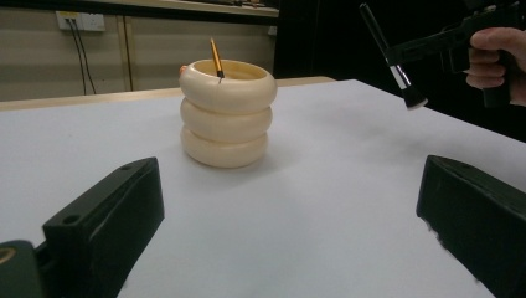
For grasp planning: is the width of the cup more than 6 cm? (yes/no)
Answer:
Yes.
What camera-frame translation would place the cup near (225, 104) exactly where the thin gold-collared brush near (213, 49) is (left/right, up/down, forward/back)? Use cm.
Answer:
Left 2.0 cm / up 7.2 cm / forward 5.2 cm.
